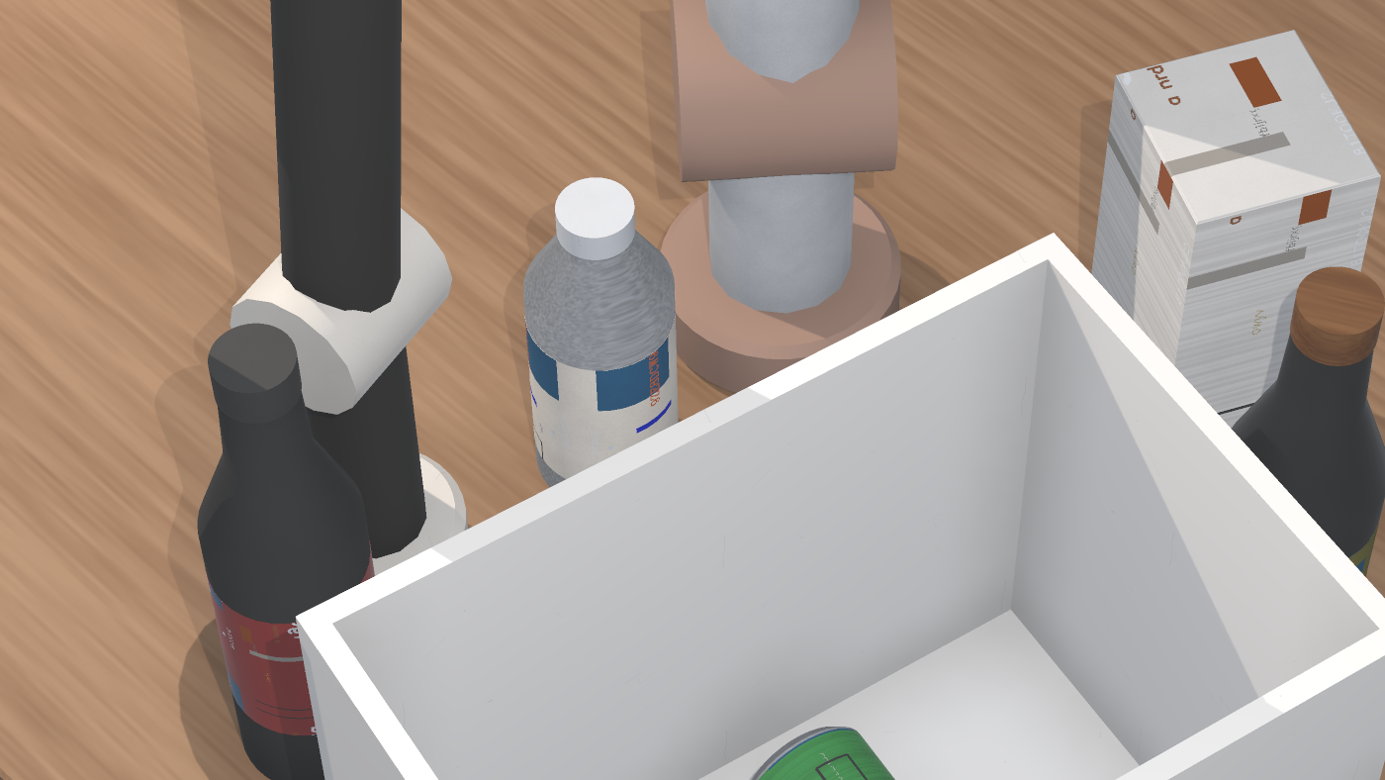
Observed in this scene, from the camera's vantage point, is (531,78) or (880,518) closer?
(880,518)

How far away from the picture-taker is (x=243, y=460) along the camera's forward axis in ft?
3.976

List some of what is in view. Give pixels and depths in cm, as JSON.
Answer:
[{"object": "bottle", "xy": [274, 542], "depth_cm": 123.4}]

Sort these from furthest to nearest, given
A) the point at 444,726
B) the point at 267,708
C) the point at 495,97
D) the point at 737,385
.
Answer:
the point at 495,97
the point at 737,385
the point at 267,708
the point at 444,726

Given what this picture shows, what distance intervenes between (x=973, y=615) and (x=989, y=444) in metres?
0.112

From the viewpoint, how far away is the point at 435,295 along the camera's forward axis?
50.61 inches

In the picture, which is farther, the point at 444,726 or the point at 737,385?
the point at 737,385

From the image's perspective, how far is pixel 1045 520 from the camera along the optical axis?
4.358 feet

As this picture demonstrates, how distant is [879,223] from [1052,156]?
0.357 ft

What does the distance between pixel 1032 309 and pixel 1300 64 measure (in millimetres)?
149

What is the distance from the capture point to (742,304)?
57.19 inches

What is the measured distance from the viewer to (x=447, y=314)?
1496 mm

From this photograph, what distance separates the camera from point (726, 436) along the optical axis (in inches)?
46.84

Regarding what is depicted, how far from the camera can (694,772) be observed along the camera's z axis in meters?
1.346

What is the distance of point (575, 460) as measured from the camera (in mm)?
1410

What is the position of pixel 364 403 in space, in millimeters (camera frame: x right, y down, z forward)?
(-121, 5, 1300)

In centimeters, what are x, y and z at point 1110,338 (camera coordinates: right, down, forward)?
(14.3, -1.8, 121.0)

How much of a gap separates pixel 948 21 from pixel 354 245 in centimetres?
45.5
